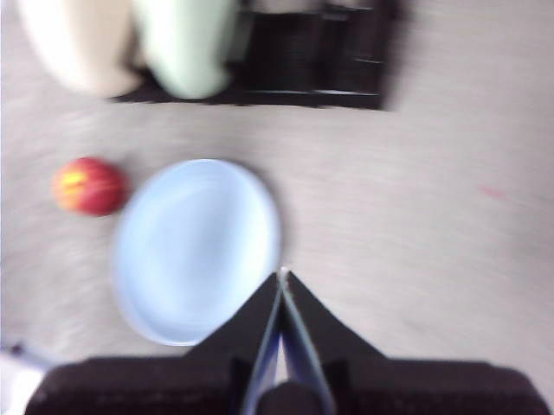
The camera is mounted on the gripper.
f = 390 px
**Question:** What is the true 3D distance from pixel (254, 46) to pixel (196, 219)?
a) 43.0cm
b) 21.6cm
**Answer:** b

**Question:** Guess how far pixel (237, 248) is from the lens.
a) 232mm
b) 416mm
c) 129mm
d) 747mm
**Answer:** b

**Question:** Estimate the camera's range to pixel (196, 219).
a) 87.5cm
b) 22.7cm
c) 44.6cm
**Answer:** c

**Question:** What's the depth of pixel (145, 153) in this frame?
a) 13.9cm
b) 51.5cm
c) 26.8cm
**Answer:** b

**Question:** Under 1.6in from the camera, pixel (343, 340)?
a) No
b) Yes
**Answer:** a

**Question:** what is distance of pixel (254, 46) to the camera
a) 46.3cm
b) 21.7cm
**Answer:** a

